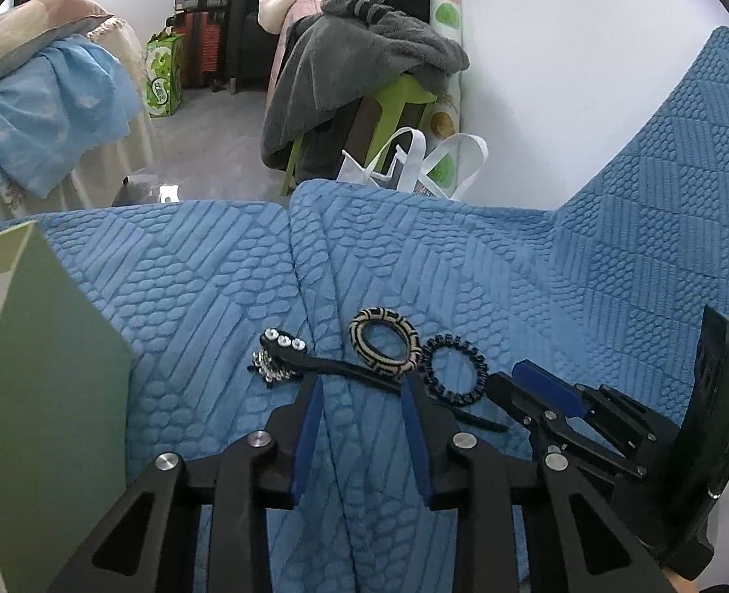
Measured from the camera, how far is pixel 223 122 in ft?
3.275

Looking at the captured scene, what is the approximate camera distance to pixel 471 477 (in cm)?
6.3

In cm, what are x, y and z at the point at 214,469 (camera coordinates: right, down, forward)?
(-4.0, 4.6, 6.6)

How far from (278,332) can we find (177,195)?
2.727 ft

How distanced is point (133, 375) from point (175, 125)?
4.044ft

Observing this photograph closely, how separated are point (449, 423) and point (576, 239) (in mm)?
364

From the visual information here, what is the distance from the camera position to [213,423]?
14.2 cm

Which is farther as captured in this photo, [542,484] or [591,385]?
[591,385]

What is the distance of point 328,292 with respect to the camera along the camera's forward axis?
0.633 feet

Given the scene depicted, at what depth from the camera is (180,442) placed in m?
0.131

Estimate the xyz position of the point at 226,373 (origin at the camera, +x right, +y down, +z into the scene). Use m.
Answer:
(-0.078, 0.043, 0.159)

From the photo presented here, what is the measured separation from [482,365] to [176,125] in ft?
4.309

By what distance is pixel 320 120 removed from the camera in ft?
2.016

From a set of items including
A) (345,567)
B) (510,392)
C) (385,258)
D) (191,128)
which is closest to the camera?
(345,567)

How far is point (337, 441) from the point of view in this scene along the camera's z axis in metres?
0.156

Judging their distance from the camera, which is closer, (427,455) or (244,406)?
(427,455)

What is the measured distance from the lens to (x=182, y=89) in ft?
3.523

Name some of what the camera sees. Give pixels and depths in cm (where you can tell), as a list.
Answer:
- blue quilted cloth (466, 272): 26.4 cm
- tan-and-black patterned bangle (385, 343)
- black coiled hair tie (456, 373)
- green box (56, 363)
- bed (36, 110)
